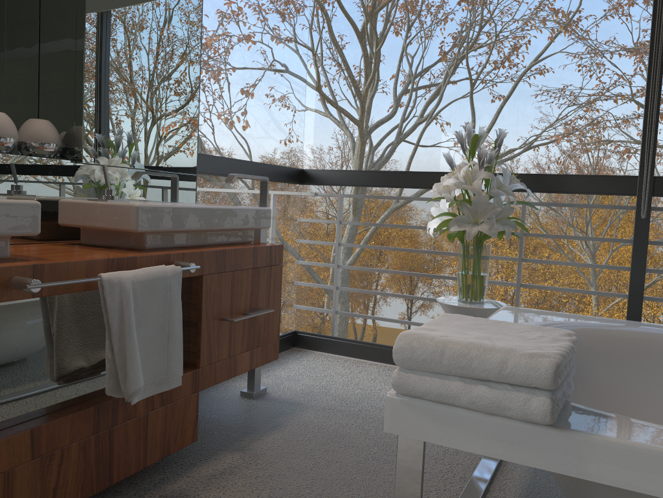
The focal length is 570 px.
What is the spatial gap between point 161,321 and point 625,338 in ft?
5.08

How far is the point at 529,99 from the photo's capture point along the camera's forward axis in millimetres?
4676

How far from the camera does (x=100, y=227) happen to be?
1.79m

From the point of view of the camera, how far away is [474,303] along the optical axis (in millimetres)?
2504

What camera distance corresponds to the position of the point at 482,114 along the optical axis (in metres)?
4.97

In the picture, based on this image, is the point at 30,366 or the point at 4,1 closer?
the point at 30,366

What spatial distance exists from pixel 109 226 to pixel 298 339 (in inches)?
74.8

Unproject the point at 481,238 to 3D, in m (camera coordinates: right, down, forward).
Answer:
(0.67, -0.02, 2.55)

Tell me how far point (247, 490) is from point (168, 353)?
1.62 ft

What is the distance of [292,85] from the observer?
573 centimetres

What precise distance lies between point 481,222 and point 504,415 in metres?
1.51

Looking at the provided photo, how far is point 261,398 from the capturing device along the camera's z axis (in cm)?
258

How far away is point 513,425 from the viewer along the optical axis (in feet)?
3.50

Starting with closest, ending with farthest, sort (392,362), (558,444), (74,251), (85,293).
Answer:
(558,444), (85,293), (74,251), (392,362)

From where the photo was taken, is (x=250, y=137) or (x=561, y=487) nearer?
(x=561, y=487)

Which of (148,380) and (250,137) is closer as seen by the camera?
(148,380)

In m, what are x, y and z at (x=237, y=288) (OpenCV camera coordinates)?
(-0.34, 0.17, 2.11)

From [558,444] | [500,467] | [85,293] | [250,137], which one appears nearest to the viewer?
[558,444]

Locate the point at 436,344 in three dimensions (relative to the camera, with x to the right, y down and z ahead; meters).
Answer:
(0.20, 0.20, 1.11)

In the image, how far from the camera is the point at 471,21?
14.7 metres

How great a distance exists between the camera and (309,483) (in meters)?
1.82

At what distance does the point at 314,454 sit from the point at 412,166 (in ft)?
12.3

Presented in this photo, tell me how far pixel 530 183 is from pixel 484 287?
26.7 inches
